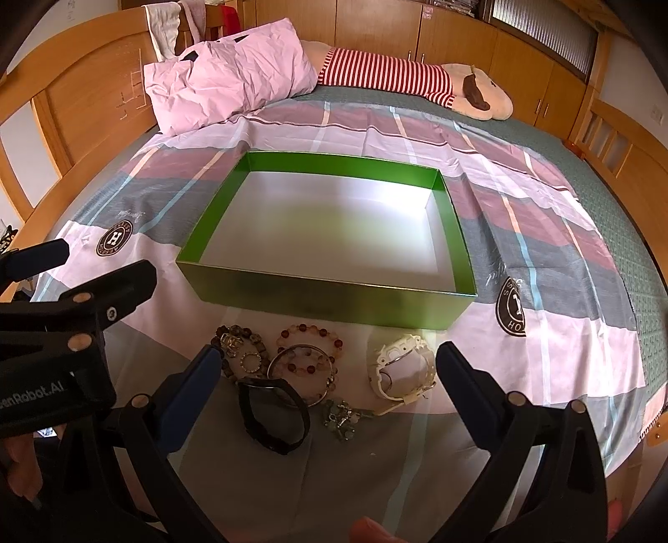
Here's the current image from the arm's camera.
Seen from the camera, the surface at (297, 437) lies at a depth of 0.190 m.
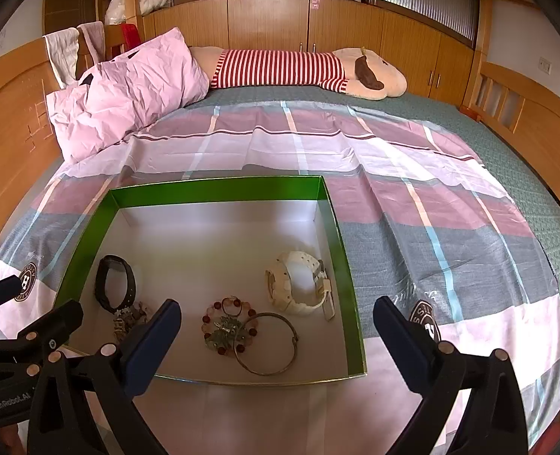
Seen from the camera, the surface at (432, 148) lies at a depth of 0.490 m.
